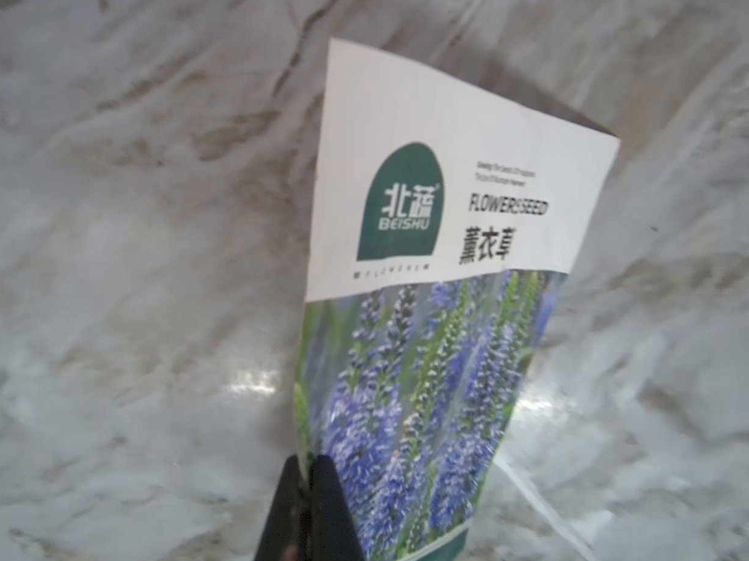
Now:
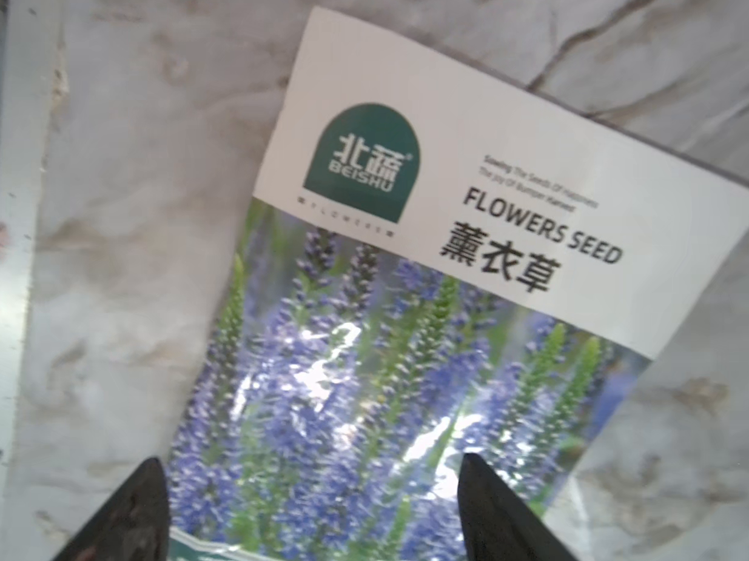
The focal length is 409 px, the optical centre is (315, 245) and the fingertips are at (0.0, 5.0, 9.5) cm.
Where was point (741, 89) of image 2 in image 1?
[445, 27]
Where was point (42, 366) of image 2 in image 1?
out of view
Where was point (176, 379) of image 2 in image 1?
[92, 375]
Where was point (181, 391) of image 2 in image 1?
[101, 385]
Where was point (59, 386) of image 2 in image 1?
out of view
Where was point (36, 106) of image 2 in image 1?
out of view
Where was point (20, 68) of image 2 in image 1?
out of view
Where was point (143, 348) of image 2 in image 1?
[55, 357]
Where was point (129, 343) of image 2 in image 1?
[43, 357]
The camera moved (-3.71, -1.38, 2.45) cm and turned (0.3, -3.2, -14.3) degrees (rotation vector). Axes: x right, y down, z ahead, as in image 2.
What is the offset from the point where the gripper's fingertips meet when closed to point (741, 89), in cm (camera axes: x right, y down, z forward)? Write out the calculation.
Match in image 1: (445, 27)
Lens distortion: small
Without the rotation = (445, 27) rotated by (-0.3, 3.2, 14.3) degrees = (521, 67)
Parallax in x = 521 - 741 = -220 px
Pixels from centre = 521 - 315 = 206 px
Depth = (focal length × move right - pixels from centre × move ahead) / parallax = (409 × (-3.71) - 206 × 2.45) / (-220) = (-1517.39 - 504.7) / (-220) = -2022.09 / (-220) = 9.2 cm
Right of the camera ≈ 9.6 cm
Down from the camera ≈ -3.3 cm
From the fingertips = (right, down, depth) - fingertips = (9.6, -3.3, 9.2) - (0.0, 5.0, 9.5) = (9.6, -8.3, -0.3) cm
Between the fingers? no
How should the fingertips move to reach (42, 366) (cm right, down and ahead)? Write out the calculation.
Match in image 1: out of view, so can't triangulate
Depth ≈ 12.8 cm
Right of the camera ≈ -8.5 cm
Down from the camera ≈ 3.5 cm
From the fingertips = (right, down, depth) - fingertips = (-8.5, 3.5, 12.8) - (0.0, 5.0, 9.5) = (-8.5, -1.5, 3.3) cm
Between the fingers? no
